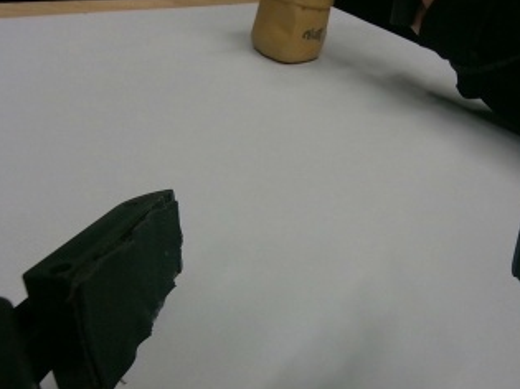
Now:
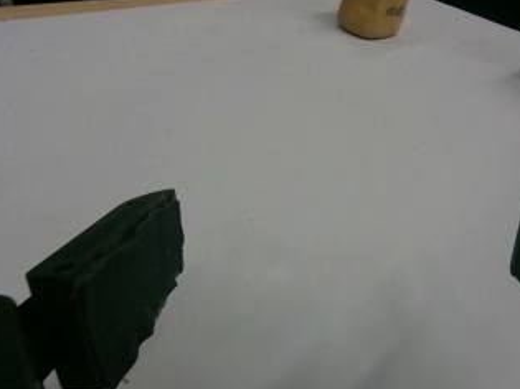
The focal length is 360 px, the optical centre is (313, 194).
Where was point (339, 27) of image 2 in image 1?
[254, 49]
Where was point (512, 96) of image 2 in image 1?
[436, 128]
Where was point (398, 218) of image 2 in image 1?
[302, 308]
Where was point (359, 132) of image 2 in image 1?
[263, 185]
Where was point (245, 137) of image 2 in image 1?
[110, 203]
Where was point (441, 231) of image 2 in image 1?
[354, 321]
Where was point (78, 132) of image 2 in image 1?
out of view
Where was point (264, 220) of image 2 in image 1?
hidden
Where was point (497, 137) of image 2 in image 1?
[421, 181]
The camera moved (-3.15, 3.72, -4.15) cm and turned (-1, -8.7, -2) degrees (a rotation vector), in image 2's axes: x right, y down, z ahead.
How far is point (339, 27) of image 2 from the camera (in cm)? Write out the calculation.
Same point in image 1: (254, 49)
Lens distortion: small
Without the rotation = (254, 49) rotated by (1, 8.7, 2) degrees = (314, 42)
Shift in x = 314 - 339 = -25 px
Pixels from centre = 314 - 313 = 1 px
Depth = (focal length · move right - pixels from centre · move ahead) / shift = (360 · (-3.15) - 1 · (-4.15)) / (-25) = (-1134 - (-4.15)) / (-25) = -1129.85 / (-25) = 45.2 cm
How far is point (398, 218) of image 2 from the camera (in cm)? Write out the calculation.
Same point in image 1: (302, 308)
Lens distortion: small
Without the rotation = (302, 308) rotated by (1, 8.7, 2) degrees = (353, 302)
Shift in y = 302 - 218 = 84 px
Pixels from centre = 302 - 194 = 108 px
Depth = (focal length · move down - pixels from centre · move ahead) / shift = (360 · 3.72 - 108 · (-4.15)) / 84 = (1339.2 - (-448.2)) / 84 = 1787.4 / 84 = 21.3 cm
